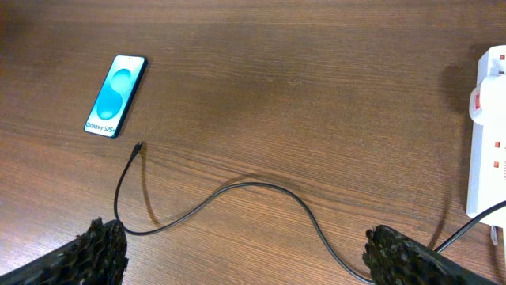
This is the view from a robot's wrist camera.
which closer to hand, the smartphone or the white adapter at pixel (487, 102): The white adapter
